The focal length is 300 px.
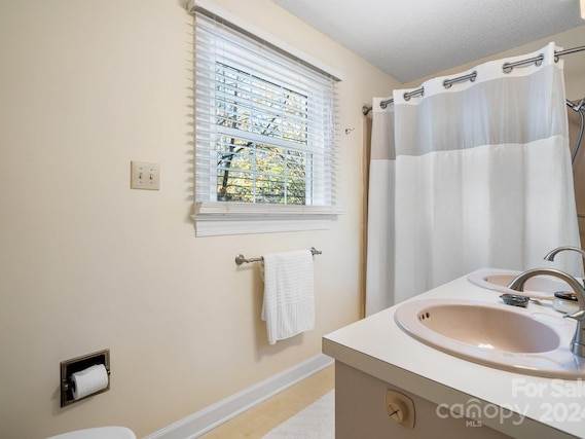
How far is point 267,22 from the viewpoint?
66.6 inches

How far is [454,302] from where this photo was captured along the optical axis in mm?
1006

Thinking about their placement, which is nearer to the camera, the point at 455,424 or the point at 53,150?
the point at 455,424

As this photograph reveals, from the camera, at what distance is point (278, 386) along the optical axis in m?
1.76

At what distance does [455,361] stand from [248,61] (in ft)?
5.37

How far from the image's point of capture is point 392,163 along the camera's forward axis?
7.60ft

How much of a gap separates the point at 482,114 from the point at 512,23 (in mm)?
613

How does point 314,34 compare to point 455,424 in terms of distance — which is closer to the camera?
point 455,424

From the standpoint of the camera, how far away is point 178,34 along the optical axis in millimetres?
1345

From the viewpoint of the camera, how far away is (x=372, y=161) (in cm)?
233

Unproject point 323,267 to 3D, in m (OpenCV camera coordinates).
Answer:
(0.21, 0.33, 2.05)

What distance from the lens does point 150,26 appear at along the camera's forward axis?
1.27 metres

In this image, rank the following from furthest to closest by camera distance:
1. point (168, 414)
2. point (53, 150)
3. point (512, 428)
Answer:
point (168, 414) → point (53, 150) → point (512, 428)

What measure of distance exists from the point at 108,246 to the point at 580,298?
4.73 feet

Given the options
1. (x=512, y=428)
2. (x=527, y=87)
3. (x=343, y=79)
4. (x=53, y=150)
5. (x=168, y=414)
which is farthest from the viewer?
(x=343, y=79)

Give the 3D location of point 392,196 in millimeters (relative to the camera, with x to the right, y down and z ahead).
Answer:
(776, -176, 2321)

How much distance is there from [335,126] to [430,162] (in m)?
0.70

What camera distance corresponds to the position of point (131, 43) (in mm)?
1222

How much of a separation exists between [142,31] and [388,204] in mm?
1866

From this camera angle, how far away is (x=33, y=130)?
1013 millimetres

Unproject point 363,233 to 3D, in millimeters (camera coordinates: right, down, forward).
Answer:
(573, 117, 2410)

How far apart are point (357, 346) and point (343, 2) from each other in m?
1.86

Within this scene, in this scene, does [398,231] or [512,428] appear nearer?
[512,428]
